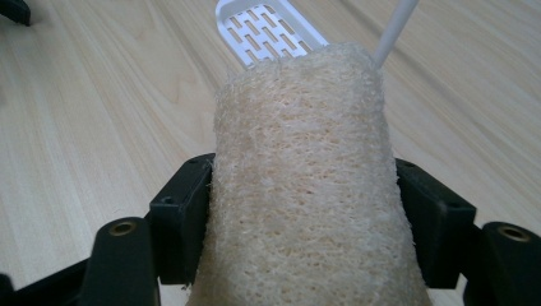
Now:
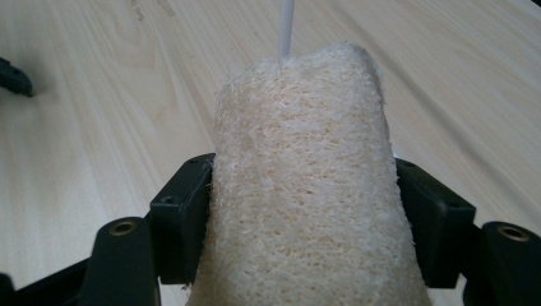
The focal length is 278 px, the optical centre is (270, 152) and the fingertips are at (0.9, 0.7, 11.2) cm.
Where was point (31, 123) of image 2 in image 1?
[32, 44]
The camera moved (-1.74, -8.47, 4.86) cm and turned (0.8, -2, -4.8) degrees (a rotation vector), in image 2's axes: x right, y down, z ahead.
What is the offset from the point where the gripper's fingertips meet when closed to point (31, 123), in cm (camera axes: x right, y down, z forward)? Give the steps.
Same point in image 1: (32, 44)
Lens distortion: small
Without the rotation = (32, 44) rotated by (-0.8, 2, 4.8) degrees = (59, 33)
Parallax in y = 33 - 123 = -90 px
Pixels from centre = 33 - 152 = -119 px
Depth = (focal length · move down - pixels from centre · move ahead) / parallax = (278 · (-8.47) - (-119) · 4.86) / (-90) = (-2354.66 - (-578.34)) / (-90) = -1776.32 / (-90) = 19.7 cm
Right of the camera ≈ -17.1 cm
Down from the camera ≈ -2.1 cm
From the fingertips = (right, down, depth) - fingertips = (-17.1, -2.1, 19.7) - (0.9, 0.7, 11.2) = (-18.0, -2.8, 8.5) cm
Would closing now pinch that exact spot? no
